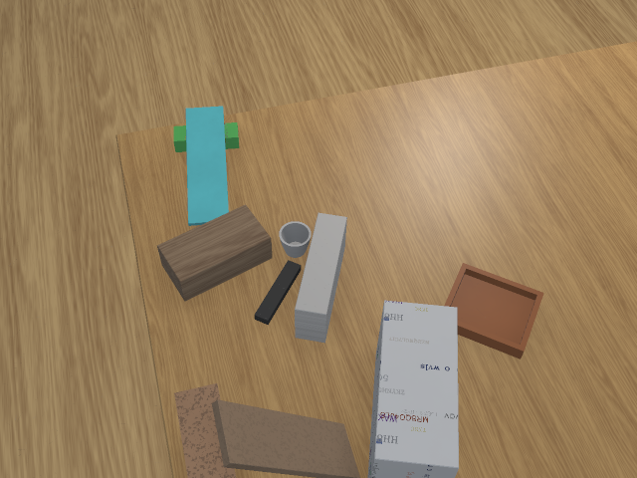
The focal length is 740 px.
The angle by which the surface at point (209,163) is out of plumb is 81 degrees.
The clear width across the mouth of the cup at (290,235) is 0.040 m.
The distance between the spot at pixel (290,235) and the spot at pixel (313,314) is 0.178 m.
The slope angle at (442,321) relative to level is 0 degrees.
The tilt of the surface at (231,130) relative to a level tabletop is 0 degrees.
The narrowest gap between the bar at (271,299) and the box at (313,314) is 0.014 m.
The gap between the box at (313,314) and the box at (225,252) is 0.059 m.
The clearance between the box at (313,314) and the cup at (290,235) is 0.007 m.
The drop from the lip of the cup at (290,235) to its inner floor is 0.035 m.
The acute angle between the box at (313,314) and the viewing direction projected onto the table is 10 degrees.
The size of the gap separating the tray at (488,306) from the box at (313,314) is 0.144 m.
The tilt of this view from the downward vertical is 38 degrees.
